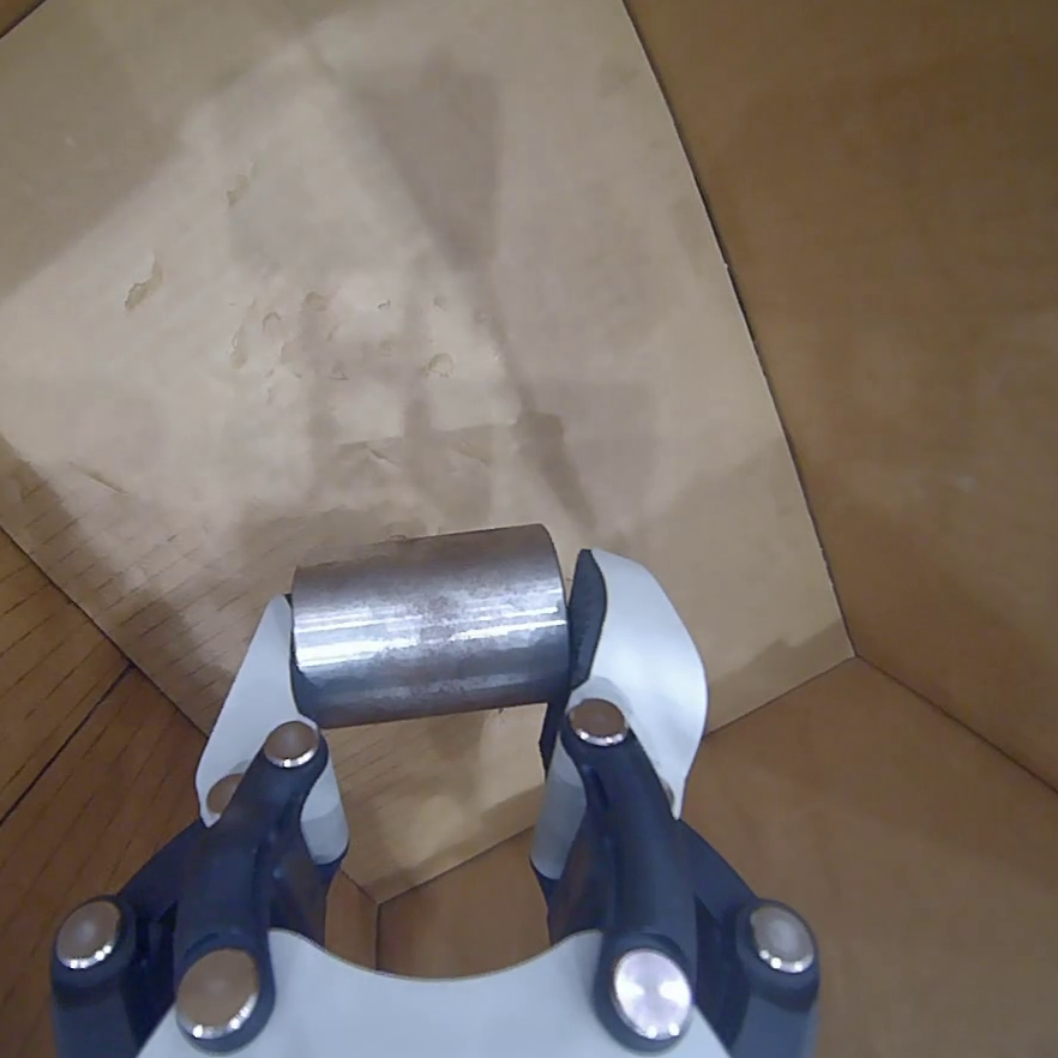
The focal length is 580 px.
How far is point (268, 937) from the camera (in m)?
0.064
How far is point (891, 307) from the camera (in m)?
0.113
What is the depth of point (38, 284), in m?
0.145
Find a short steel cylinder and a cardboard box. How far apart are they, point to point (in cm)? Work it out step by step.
Short steel cylinder: at (418, 657), depth ≈ 10.3 cm
Cardboard box: at (971, 298), depth ≈ 9.5 cm
Difference across the image ≈ 11.8 cm
Depth difference = 10.3 − 9.5 = 0.8 cm
Total distance = √(difference across the image² + depth difference²) = √(11.8² + 0.8²) = 11.8 cm
